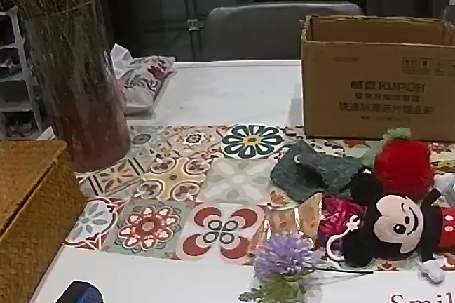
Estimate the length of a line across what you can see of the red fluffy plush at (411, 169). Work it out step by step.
Real span ≈ 7.1 cm
Opposite edges: (374, 164), (432, 172)
Span in the image = √((432 - 374)² + (172 - 164)²) = 59 px
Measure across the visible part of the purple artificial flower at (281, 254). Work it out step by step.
Real span ≈ 5.4 cm
Opposite edges: (254, 261), (311, 248)
Span in the image = √((311 - 254)² + (261 - 248)²) = 58 px
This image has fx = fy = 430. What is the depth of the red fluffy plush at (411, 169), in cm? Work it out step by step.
Distance = focal length × real span / span in the image = 430 × 7.1 / 59 = 51.7 cm
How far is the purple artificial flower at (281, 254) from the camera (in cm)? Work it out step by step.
Distance = focal length × real span / span in the image = 430 × 5.4 / 58 = 40.0 cm
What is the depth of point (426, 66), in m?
0.556
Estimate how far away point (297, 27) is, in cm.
93.9
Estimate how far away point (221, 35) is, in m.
0.951
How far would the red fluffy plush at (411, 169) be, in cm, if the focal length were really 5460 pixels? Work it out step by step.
Distance = focal length × real span / span in the image = 5460 × 7.1 / 59 = 657.1 cm
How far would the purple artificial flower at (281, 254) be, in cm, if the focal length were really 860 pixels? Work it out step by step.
Distance = focal length × real span / span in the image = 860 × 5.4 / 58 = 80.1 cm
